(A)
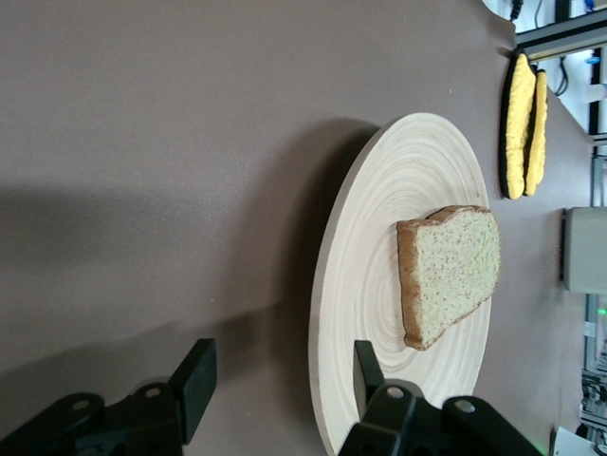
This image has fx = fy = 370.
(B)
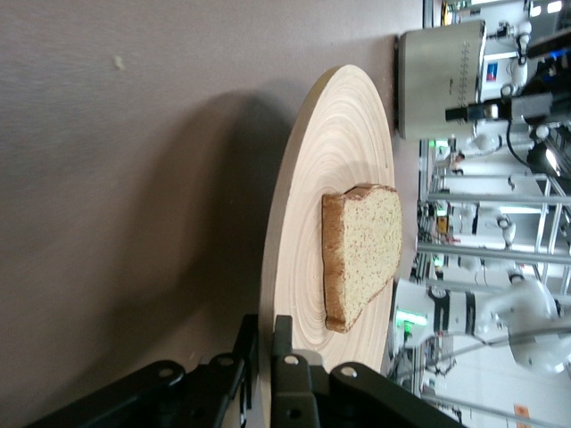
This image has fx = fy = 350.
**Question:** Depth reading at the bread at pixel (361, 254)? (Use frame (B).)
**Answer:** The camera is 25.8 cm from the bread at pixel (361, 254).

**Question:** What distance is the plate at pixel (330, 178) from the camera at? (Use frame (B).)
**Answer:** Roughly 24.0 cm.

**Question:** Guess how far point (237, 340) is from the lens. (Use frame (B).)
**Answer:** It's about 13.7 cm away.

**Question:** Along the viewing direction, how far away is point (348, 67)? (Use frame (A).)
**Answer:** About 28.8 cm from the camera.

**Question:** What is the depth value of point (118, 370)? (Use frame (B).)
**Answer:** Depth: 15.5 cm.

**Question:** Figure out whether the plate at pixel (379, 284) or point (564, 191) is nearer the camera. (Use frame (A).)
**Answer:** Pretty sure it's the plate at pixel (379, 284).

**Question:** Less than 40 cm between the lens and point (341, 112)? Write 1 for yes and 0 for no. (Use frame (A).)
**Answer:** 1

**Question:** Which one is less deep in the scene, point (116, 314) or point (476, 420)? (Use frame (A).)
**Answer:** The closer one is point (476, 420).

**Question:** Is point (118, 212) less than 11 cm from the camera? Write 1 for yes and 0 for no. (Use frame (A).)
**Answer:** 0

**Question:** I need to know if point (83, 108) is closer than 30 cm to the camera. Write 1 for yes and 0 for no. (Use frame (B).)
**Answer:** 1

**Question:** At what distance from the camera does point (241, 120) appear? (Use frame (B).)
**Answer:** I'd say 23.3 cm.

